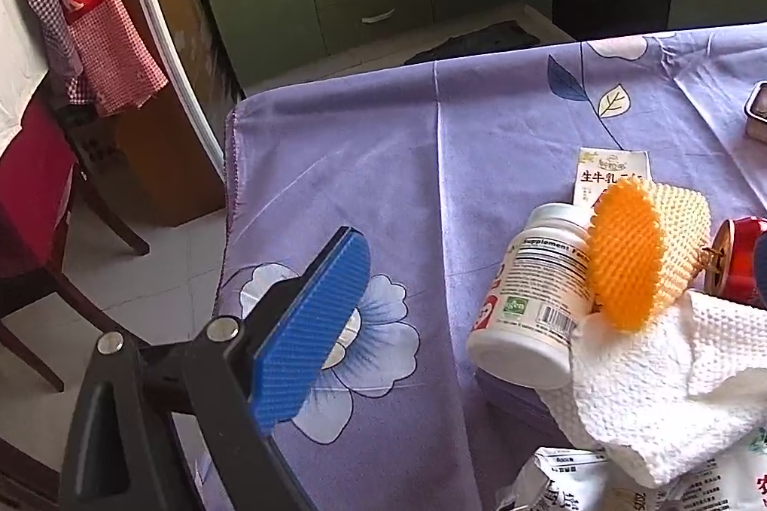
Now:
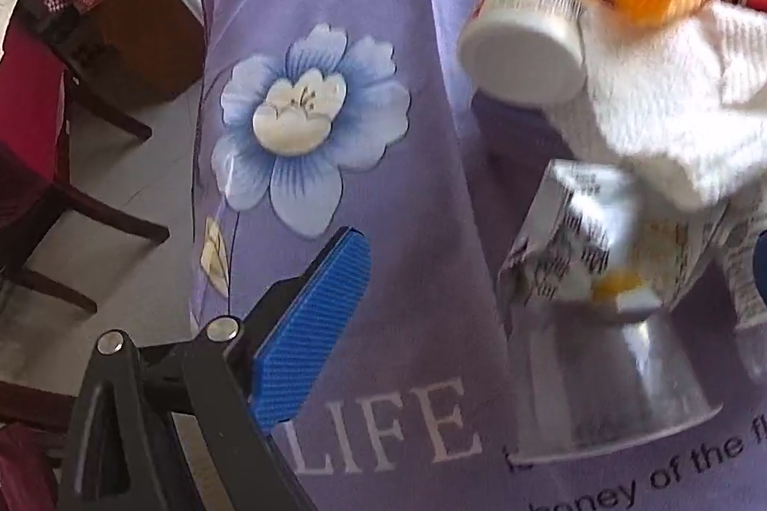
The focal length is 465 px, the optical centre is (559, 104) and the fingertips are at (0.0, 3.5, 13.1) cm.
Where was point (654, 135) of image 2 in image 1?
[625, 424]
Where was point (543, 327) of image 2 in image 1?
out of view
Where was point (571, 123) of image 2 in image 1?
[558, 404]
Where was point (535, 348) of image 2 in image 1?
out of view
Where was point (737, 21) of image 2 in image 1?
[711, 311]
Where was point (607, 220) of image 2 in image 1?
[579, 492]
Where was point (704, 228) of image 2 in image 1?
[659, 496]
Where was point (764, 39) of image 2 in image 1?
[734, 328]
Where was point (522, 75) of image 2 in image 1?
[519, 371]
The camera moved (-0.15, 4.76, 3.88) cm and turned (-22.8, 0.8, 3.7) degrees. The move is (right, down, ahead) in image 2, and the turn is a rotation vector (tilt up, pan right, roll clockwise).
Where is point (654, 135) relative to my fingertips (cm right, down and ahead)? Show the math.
Same point in image 1: (625, 424)
Lens distortion: too large to triangulate
Depth by eye ≈ 15.0 cm
Right of the camera = (x - centre x) × depth / focal length = (654 - 559) × 15.0 / 465 = 3.1 cm
Down from the camera = (y - centre y) × depth / focal length = (135 - 104) × 15.0 / 465 = 1.0 cm
From the fingertips = (right, down, depth) - fingertips = (3.1, 1.0, 15.0) - (0.0, 3.5, 13.1) = (3.1, -2.5, 1.9) cm
Between the fingers? no
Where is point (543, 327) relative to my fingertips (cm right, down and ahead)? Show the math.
Same point in image 1: out of view, so can't triangulate
Depth by eye ≈ 13.7 cm
Right of the camera ≈ -0.5 cm
Down from the camera ≈ 7.2 cm
From the fingertips = (right, down, depth) - fingertips = (-0.5, 7.2, 13.7) - (0.0, 3.5, 13.1) = (-0.5, 3.7, 0.6) cm
Between the fingers? no
